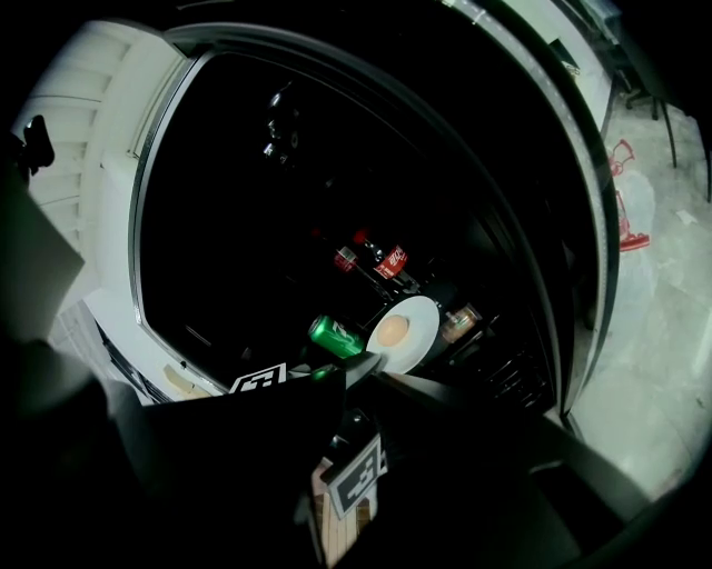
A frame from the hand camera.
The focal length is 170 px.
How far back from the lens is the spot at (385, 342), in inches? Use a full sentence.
The spot at (385, 342) appears at a camera distance of 10.4 inches.

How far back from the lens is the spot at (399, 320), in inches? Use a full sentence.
The spot at (399, 320) appears at a camera distance of 10.4 inches.

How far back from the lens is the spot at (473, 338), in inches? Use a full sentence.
The spot at (473, 338) appears at a camera distance of 16.7 inches.

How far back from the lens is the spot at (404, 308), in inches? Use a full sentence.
The spot at (404, 308) appears at a camera distance of 11.5 inches.

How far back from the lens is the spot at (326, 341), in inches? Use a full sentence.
The spot at (326, 341) appears at a camera distance of 12.6 inches.

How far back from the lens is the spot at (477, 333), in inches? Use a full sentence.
The spot at (477, 333) appears at a camera distance of 16.4 inches.

